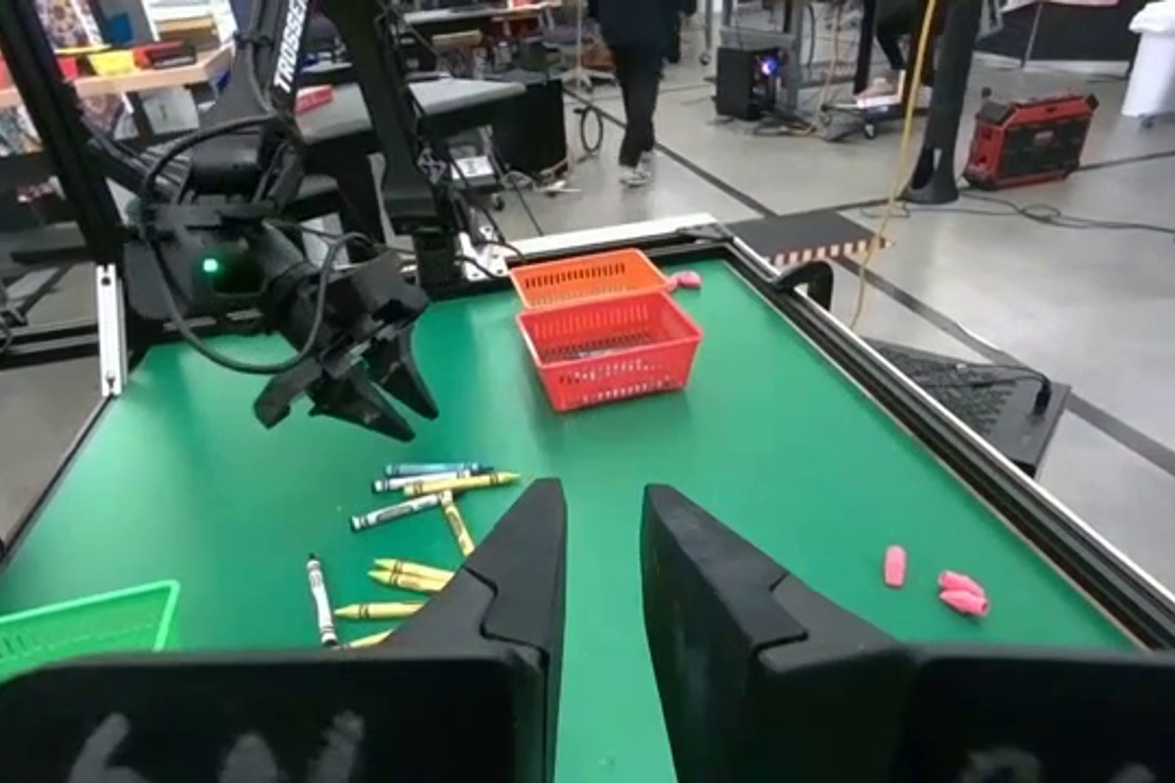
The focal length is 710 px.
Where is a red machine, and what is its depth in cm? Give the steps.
Location: (1034, 129)
Edges: (974, 140), (1083, 142)
Span in pixels = √((1083 - 974)² + (142 - 140)²) = 109 px
Physical span ≈ 49.5 cm
Distance = focal length · physical span / span in pixels = 710 · 49.5 / 109 = 322.4 cm
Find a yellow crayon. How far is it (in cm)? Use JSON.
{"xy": [429, 488], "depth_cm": 55.9}
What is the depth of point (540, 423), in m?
0.626
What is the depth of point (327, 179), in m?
1.173
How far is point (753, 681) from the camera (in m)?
0.061
